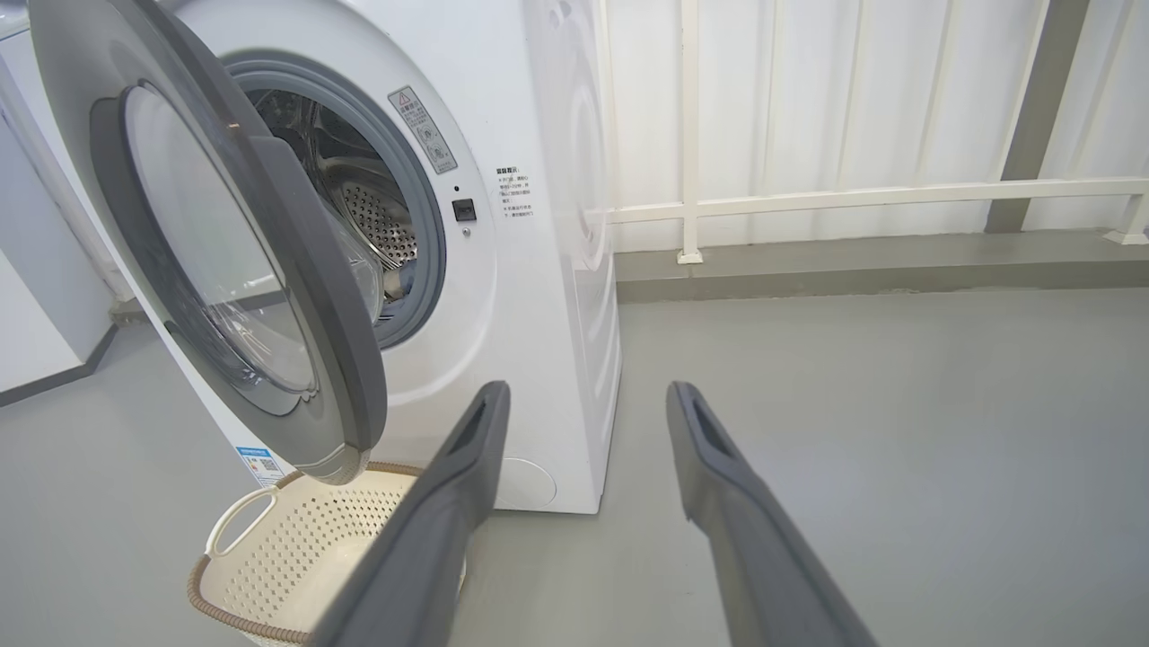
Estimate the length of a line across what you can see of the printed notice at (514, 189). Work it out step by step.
True span ~ 4.4 cm
Endpoints: (511, 166), (519, 217)
Span in the image = sqrt((519 - 511)**2 + (217 - 166)**2) = 52 px
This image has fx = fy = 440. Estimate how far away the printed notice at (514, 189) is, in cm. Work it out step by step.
Depth = focal length * true span / span in the image = 440 * 4.4 / 52 = 37.2 cm
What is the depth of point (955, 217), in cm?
96.8
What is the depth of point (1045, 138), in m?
0.863
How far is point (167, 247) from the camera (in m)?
0.490
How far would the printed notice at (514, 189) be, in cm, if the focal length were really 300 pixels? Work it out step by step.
Depth = focal length * true span / span in the image = 300 * 4.4 / 52 = 25.4 cm
